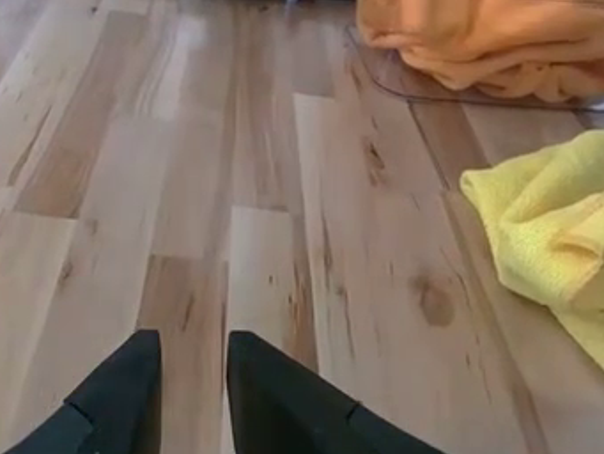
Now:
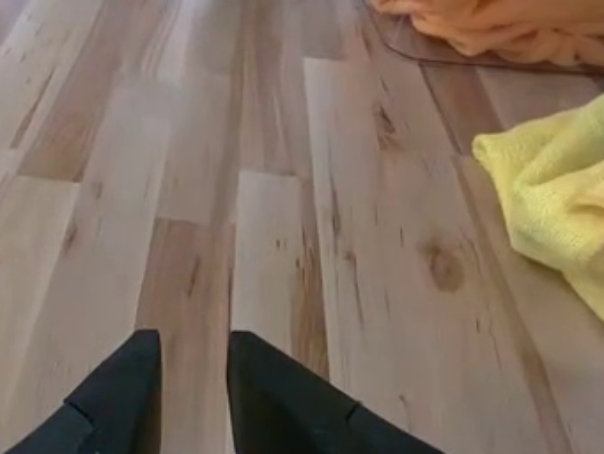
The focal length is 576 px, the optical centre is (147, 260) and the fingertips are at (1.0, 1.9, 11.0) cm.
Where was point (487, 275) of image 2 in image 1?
[477, 310]
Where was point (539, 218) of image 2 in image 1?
[524, 255]
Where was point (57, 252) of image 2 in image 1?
[53, 288]
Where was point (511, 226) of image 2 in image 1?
[498, 262]
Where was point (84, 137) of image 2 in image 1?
[79, 174]
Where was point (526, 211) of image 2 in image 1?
[512, 248]
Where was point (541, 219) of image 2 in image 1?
[526, 256]
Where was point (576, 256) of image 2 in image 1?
[560, 293]
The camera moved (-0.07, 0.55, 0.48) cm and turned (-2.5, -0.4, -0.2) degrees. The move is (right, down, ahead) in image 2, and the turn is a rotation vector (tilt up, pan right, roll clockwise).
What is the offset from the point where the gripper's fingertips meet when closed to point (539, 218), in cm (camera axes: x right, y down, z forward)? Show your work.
In image 1: (524, 255)
Lens distortion: small
Corrected for the turn = (524, 255) rotated by (2.5, 0.4, 0.2) degrees = (530, 231)
Parallax in y = 231 - 218 = 13 px
Pixels from centre = 231 - 260 = -29 px
Depth = (focal length * move down - pixels from centre * move ahead) / parallax = (576 * 0.55 - (-29) * 0.48) / 13 = (316.8 - (-13.92)) / 13 = 330.72 / 13 = 25.4 cm
Right of the camera ≈ 17.5 cm
Down from the camera ≈ -1.9 cm
Offset = (right, down, depth) - fingertips = (17.5, -1.9, 25.4) - (1.0, 1.9, 11.0) = (16.5, -3.8, 14.4) cm
If I closed now, would that point be between the fingertips? no
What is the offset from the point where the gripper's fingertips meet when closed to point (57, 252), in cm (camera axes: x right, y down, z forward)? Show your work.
In image 1: (53, 288)
Lens distortion: small, but the point shifts too little to triangulate reliably
Estimated depth ≈ 29.0 cm
Right of the camera = (x - centre x) * depth / focal length = (57 - 147) * 29.0 / 576 = -4.5 cm
Down from the camera = (y - centre y) * depth / focal length = (252 - 260) * 29.0 / 576 = -0.4 cm
Offset = (right, down, depth) - fingertips = (-4.5, -0.4, 29.0) - (1.0, 1.9, 11.0) = (-5.5, -2.3, 18.0) cm
If I closed now, would that point be between the fingertips? no
